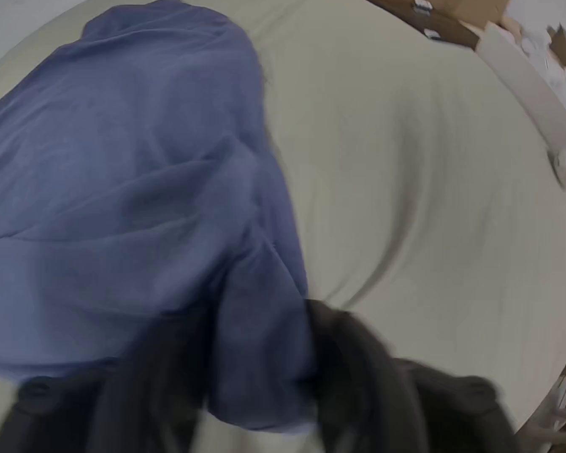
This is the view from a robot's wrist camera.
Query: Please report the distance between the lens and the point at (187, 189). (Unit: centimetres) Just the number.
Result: 13.0
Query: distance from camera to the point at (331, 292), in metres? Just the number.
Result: 0.114
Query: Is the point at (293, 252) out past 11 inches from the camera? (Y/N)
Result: N
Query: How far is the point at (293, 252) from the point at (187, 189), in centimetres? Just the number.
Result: 7.0
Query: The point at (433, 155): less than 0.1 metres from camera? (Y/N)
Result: N
